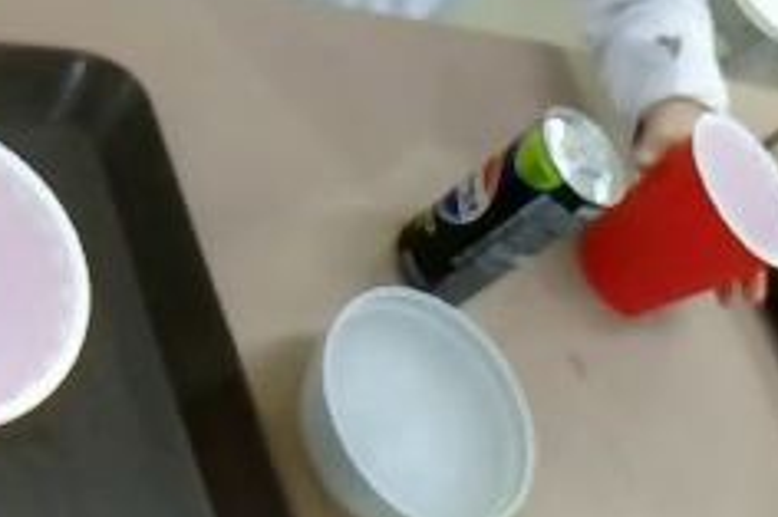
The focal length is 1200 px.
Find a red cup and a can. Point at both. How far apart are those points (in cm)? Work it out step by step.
Red cup: at (710, 218), depth ≈ 64.1 cm
Can: at (555, 179), depth ≈ 52.7 cm
Difference in the image plane ≈ 10.5 cm
Depth difference = 64.1 − 52.7 = 11.4 cm
Total distance = √(difference in the image plane² + depth difference²) = √(10.5² + 11.4²) = 15.5 cm
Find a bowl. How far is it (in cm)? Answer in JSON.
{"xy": [417, 409], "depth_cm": 54.8}
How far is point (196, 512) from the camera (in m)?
0.460
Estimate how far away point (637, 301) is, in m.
0.702
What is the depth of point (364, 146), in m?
0.630
